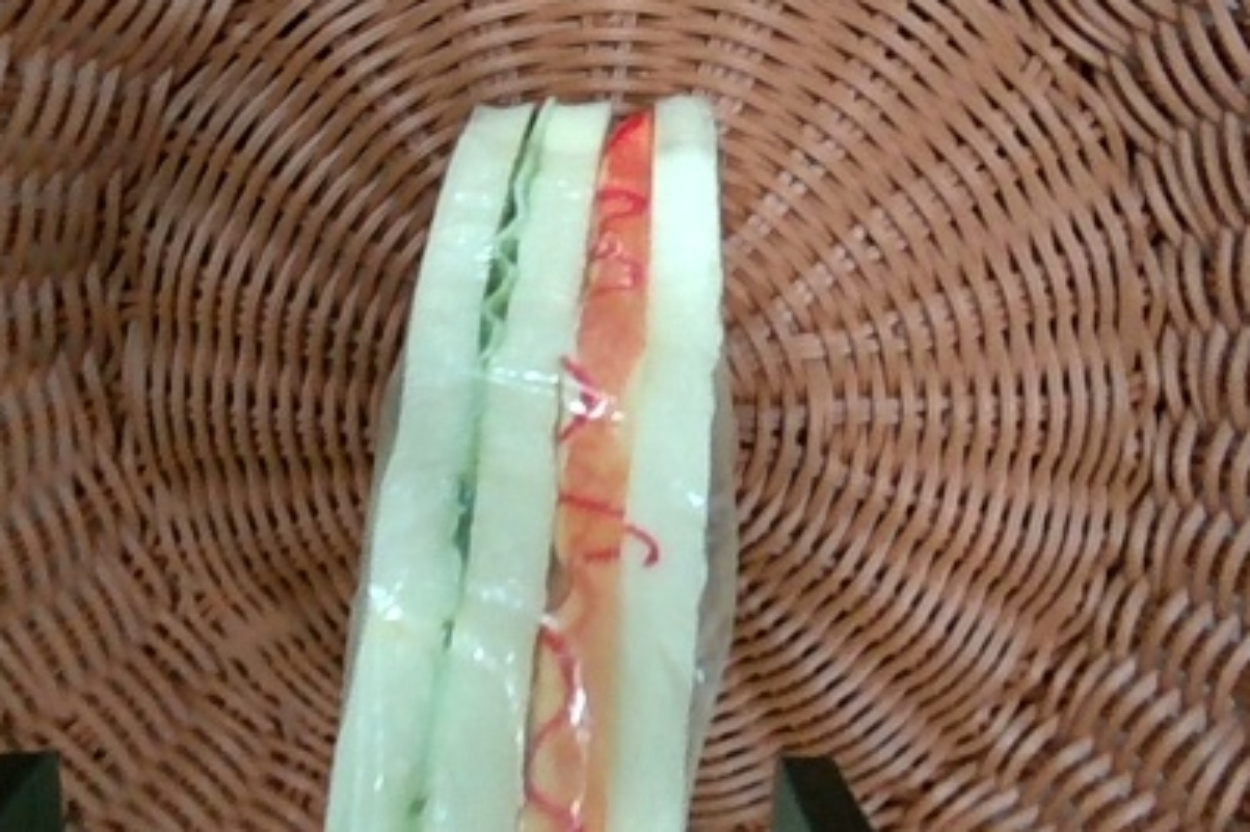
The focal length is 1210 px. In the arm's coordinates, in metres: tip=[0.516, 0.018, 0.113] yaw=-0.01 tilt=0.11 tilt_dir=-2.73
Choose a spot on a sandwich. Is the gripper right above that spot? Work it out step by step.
Sandwich: at (540, 562)
Spot straight below the gripper: (427, 773)
Error right in the picture ≈ 0.014 m
Error up in the picture ≈ 0.023 m
Picture right, in the arm's axes = (cos(yaw), sin(yaw)) = (cos(-0.01), sin(-0.01)) = (1.000, -0.010)
Picture up, in the arm's axes = (-sin(yaw), cos(yaw)) = (0.010, 1.000)
Move = error right · picture right + error up · picture up = 0.014 · (1.000, -0.010) + 0.023 · (0.010, 1.000) = (0.014, 0.023) m
Goal = tip + move = (0.516, 0.018) + (0.014, 0.023) = (0.530, 0.041) m
Distance to move = √(0.014² + 0.023²) = 0.027 m
Lined up (within 0.02 m)? 0.027 ≥ 0.02, so no
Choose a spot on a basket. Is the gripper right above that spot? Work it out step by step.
Basket: at (138, 247)
Spot straight below the gripper: (427, 773)
Error right in the picture ≈ -0.079 m
Error up in the picture ≈ 0.061 m
Picture right, in the arm's axes = (cos(yaw), sin(yaw)) = (cos(-0.01), sin(-0.01)) = (1.000, -0.010)
Picture up, in the arm's axes = (-sin(yaw), cos(yaw)) = (0.010, 1.000)
Move = error right · picture right + error up · picture up = -0.079 · (1.000, -0.010) + 0.061 · (0.010, 1.000) = (-0.078, 0.062) m
Goal = tip + move = (0.516, 0.018) + (-0.078, 0.062) = (0.438, 0.080) m
Distance to move = √((-0.078)² + 0.062²) = 0.100 m
Lined up (within 0.02 m)? 0.100 ≥ 0.02, so no
